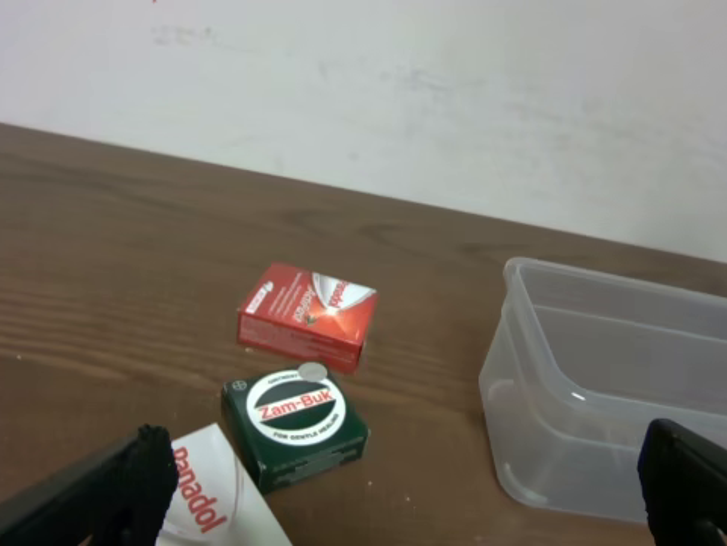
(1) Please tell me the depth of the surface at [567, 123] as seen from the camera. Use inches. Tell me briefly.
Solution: From the lens, the surface at [567, 123] is about 22.3 inches away.
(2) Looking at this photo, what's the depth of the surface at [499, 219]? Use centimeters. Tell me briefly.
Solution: From where the picture was taken, the surface at [499, 219] is about 63.2 centimeters away.
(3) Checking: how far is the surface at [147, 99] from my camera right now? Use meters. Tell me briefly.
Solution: The distance from the camera to the surface at [147, 99] is 0.568 meters.
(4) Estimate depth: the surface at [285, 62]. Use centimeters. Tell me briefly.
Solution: Measured from the camera, the surface at [285, 62] is 54.4 centimeters away.
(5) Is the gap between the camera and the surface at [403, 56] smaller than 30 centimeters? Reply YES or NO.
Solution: NO
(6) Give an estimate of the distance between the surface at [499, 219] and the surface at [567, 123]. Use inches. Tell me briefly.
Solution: The straight-line distance between the surface at [499, 219] and the surface at [567, 123] is 5.5 inches.
